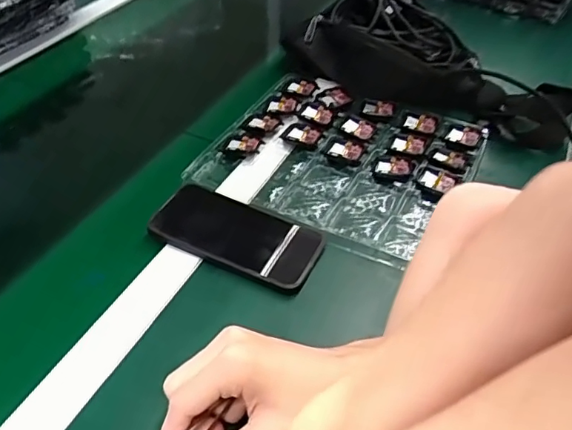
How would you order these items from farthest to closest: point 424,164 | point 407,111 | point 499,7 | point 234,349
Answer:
1. point 499,7
2. point 407,111
3. point 424,164
4. point 234,349

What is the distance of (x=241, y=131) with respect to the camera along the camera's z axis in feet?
2.193

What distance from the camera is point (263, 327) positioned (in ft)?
1.602

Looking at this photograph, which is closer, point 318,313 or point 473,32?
point 318,313

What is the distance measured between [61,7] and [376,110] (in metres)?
0.545

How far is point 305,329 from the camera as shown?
0.485m

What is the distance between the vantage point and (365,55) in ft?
2.267

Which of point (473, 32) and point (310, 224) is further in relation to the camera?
point (473, 32)

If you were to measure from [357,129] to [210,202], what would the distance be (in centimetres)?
20.8

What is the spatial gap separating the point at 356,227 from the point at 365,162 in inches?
4.00

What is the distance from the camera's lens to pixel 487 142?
25.22 inches

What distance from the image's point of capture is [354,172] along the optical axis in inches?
24.09

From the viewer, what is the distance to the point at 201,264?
511 mm

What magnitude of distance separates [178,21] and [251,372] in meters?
0.928

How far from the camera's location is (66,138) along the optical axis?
931 millimetres

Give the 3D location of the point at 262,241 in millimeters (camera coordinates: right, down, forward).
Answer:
(-22, 25, 527)

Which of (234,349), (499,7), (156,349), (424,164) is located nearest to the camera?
(234,349)

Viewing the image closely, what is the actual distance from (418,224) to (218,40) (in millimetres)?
819

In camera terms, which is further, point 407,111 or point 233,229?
point 407,111

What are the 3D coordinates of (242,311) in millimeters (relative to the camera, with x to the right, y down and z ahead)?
(-39, 86, 492)

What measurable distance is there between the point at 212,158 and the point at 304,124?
0.394 feet

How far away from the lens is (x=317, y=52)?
2.418 feet

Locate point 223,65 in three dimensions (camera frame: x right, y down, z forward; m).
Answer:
(-0.146, -0.348, 1.280)
